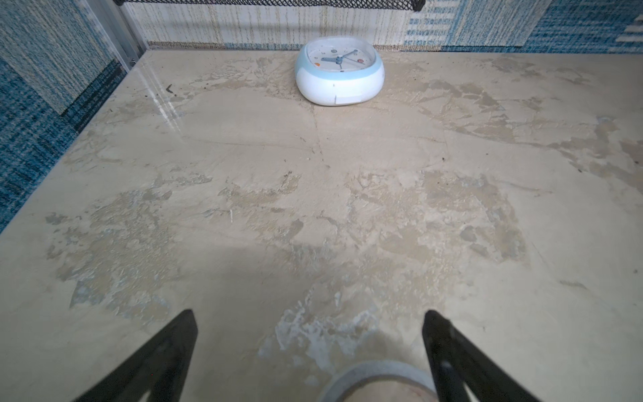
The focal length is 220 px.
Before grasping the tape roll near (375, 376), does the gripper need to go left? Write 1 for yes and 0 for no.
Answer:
0
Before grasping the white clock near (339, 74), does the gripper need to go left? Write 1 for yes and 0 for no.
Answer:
0
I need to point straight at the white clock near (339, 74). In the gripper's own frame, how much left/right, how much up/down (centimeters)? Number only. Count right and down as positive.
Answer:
3.1, -8.8
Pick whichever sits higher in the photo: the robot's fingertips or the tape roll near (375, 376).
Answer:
the robot's fingertips
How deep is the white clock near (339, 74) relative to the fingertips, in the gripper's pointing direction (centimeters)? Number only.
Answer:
21.4
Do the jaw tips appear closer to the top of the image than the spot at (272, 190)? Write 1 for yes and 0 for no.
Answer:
0
